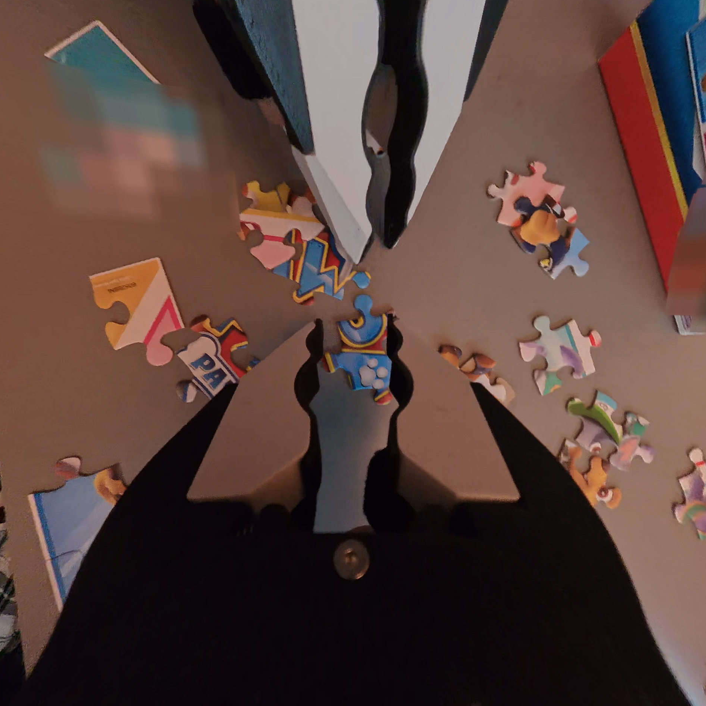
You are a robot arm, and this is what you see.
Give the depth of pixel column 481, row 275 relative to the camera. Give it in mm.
It's about 173 millimeters away.
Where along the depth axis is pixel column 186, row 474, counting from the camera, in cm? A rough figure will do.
Looks like 7 centimeters.
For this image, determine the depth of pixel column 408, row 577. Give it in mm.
Its depth is about 47 millimeters.
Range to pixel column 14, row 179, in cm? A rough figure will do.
Around 15 centimeters.
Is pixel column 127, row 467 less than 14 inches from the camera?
Yep.
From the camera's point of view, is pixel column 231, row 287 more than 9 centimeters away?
Yep.
